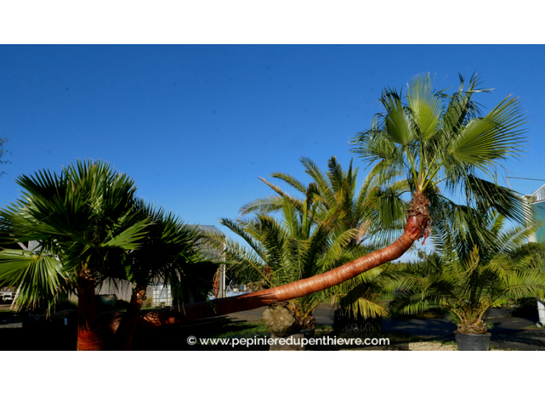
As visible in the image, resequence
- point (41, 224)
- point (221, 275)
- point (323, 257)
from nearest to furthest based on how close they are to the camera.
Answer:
point (41, 224), point (323, 257), point (221, 275)

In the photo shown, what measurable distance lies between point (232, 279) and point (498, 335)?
855 cm

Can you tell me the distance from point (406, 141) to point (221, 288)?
47.4 feet

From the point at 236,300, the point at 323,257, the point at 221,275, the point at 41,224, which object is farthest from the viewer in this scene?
the point at 221,275

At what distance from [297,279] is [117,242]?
408 cm

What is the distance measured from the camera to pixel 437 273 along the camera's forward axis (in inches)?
298

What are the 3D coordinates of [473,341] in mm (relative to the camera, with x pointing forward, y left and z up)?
(7336, -4161, -2974)

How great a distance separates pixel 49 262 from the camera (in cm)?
402

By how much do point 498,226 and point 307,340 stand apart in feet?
16.6

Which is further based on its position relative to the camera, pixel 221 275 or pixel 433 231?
pixel 221 275

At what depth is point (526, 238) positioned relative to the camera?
808 centimetres

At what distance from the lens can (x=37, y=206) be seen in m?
4.06

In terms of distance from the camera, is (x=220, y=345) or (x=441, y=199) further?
(x=220, y=345)

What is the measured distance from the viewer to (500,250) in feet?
26.3

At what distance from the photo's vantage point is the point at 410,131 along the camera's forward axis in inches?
242

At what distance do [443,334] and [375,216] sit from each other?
6801 millimetres

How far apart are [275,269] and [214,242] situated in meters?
1.50

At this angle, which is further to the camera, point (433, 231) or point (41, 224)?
point (433, 231)

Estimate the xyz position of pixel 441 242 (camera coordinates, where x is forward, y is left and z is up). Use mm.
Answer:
(8250, -3940, -1037)

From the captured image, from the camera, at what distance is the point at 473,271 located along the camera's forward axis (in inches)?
287

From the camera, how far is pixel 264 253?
7.99m

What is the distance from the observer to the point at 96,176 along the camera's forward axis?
467 centimetres

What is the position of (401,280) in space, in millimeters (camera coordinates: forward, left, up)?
(7707, -2805, -1811)
